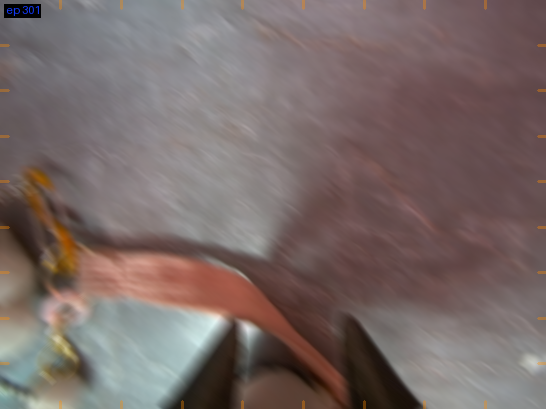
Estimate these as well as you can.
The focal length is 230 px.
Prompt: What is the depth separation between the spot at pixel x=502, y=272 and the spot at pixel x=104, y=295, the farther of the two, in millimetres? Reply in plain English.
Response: Depth difference is 36 millimetres.

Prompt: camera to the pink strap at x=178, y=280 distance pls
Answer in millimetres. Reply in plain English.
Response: It's about 114 millimetres away.

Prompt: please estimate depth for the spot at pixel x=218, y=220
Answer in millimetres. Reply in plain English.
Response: Looks like 115 millimetres.

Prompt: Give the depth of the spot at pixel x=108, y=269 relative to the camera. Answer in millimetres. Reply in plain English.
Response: It's about 124 millimetres away.

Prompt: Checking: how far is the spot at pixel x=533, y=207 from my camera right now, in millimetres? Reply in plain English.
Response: Roughly 84 millimetres from the viewpoint.

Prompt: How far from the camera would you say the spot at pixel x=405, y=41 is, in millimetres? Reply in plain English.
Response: The spot at pixel x=405, y=41 sits about 85 millimetres away.

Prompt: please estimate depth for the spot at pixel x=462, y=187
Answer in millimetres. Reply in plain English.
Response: 88 millimetres, roughly.

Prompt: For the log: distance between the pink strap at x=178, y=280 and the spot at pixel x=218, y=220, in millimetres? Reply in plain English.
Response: ~32 millimetres

